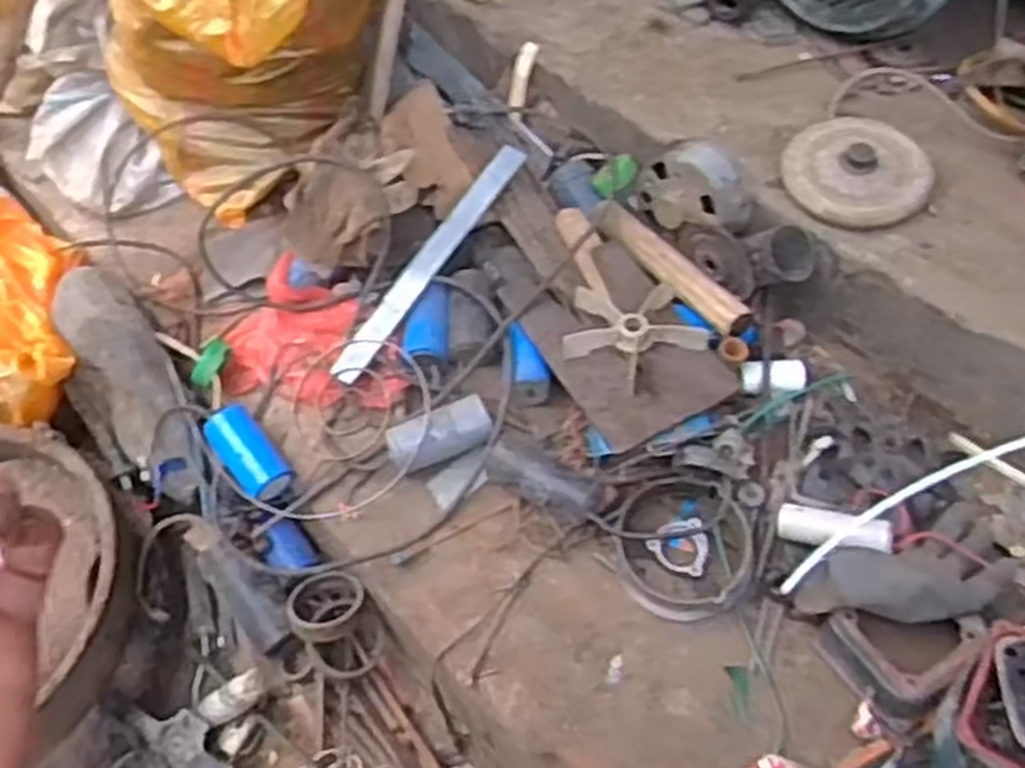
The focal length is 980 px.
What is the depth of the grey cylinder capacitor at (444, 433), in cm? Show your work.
Opposite edges: (388, 457), (490, 415)
Real span ≈ 11.1 cm
Apparent span = √((490 − 388)² + (457 − 415)²) = 110 px
Distance from the camera = focal length × real span / apparent span = 980 × 11.1 / 110 = 98.9 cm
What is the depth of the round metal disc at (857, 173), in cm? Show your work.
Opposite edges: (779, 173), (936, 173)
Real span ≈ 15.8 cm
Apparent span = 936 − 779 = 157 px
Distance from the camera = focal length × real span / apparent span = 980 × 15.8 / 157 = 98.6 cm
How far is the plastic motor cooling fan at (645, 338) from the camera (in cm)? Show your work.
Opposite edges: (563, 339), (710, 339)
Real span ≈ 14.6 cm
Apparent span = 710 − 563 = 147 px
Distance from the camera = focal length × real span / apparent span = 980 × 14.6 / 147 = 97.3 cm
